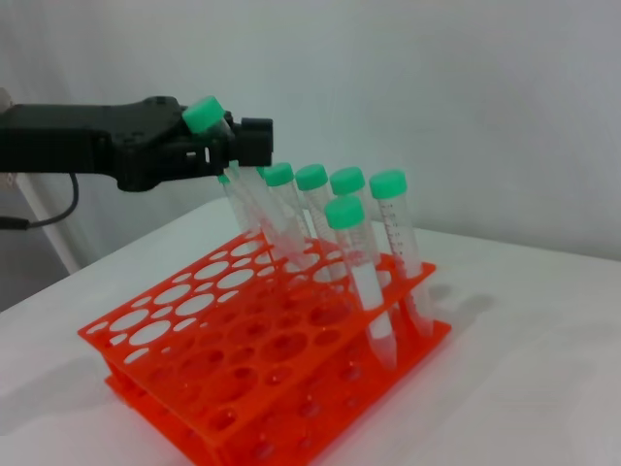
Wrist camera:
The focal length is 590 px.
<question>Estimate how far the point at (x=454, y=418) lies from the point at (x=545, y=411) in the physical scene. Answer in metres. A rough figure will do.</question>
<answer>0.05 m</answer>
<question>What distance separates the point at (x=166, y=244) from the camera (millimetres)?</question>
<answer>710 mm</answer>
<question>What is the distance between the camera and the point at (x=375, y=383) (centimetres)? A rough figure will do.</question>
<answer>36 cm</answer>
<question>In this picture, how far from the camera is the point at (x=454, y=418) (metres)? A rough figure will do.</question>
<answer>0.33 m</answer>
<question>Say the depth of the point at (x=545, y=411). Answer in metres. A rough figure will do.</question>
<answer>0.32 m</answer>
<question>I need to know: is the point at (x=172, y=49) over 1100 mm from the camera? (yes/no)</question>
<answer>No</answer>
